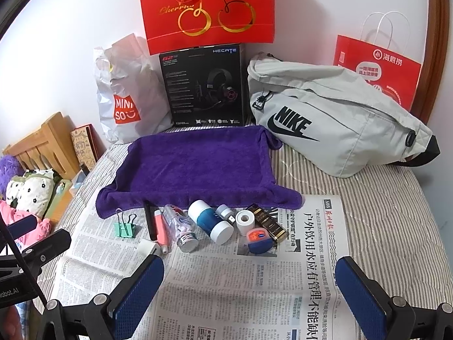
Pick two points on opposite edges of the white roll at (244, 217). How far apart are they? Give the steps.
Real size ≈ 3.3 cm
Edge pixels: (242, 210), (248, 231)
Size in the image = √((248 − 242)² + (231 − 210)²) = 22 px
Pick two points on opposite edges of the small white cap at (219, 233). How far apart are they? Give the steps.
Real size ≈ 3.5 cm
Edge pixels: (213, 241), (229, 223)
Size in the image = √((229 − 213)² + (241 − 223)²) = 24 px
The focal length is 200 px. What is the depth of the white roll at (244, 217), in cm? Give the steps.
Depth = focal length × real size / size in the image = 200 × 3.3 / 22 = 30.0 cm
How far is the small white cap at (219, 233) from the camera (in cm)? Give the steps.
Depth = focal length × real size / size in the image = 200 × 3.5 / 24 = 29.2 cm
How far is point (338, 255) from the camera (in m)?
0.284
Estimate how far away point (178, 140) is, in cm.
47.4
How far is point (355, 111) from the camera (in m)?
0.299
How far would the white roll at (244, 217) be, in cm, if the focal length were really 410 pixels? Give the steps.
Depth = focal length × real size / size in the image = 410 × 3.3 / 22 = 61.5 cm
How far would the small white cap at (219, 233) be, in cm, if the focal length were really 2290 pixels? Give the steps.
Depth = focal length × real size / size in the image = 2290 × 3.5 / 24 = 334.0 cm
